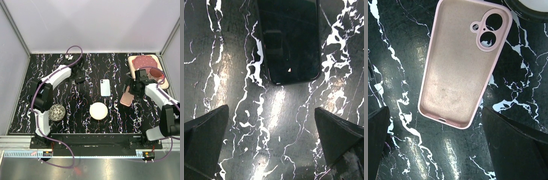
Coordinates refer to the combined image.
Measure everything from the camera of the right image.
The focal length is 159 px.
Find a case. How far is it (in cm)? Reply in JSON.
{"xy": [461, 59], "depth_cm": 18.3}
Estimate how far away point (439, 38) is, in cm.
18.0
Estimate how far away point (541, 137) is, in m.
0.075
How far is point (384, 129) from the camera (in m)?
0.135
